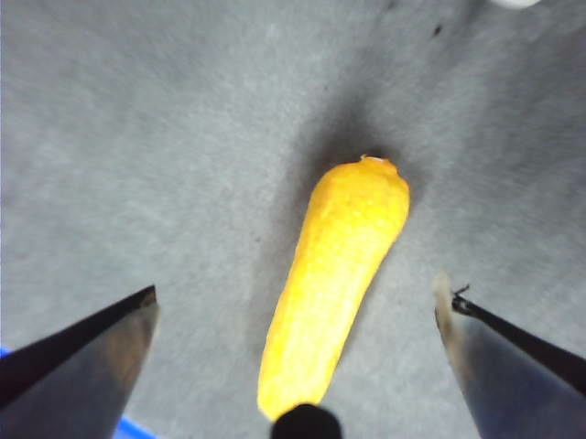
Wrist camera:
Should you shift left or right to be lined up with the yellow corn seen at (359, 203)? -> right
Forward gap along the gripper's axis between gripper tips and the yellow corn (mm)? Number only. -> 42
In the wrist-mounted camera's frame, is an up or a down shift needed to point at the yellow corn? -> up
